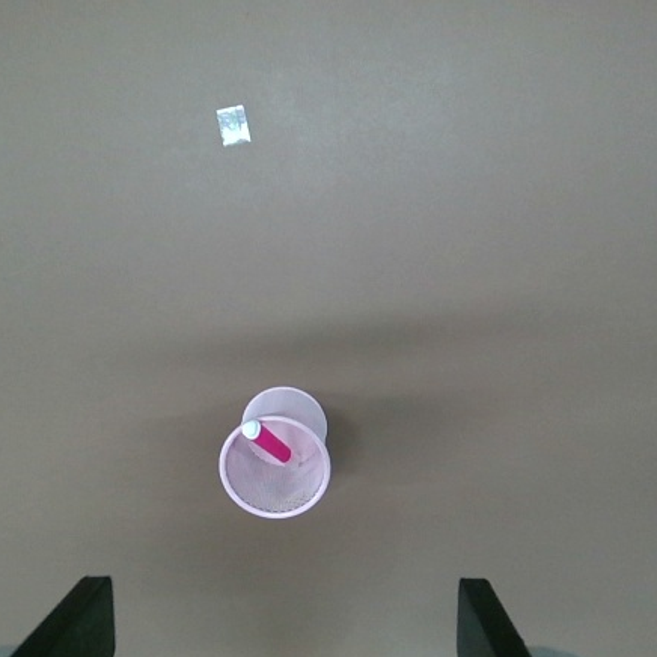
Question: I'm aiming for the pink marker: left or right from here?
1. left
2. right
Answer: 1.

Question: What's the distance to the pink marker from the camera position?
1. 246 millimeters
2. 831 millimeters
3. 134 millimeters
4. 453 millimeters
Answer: 4.

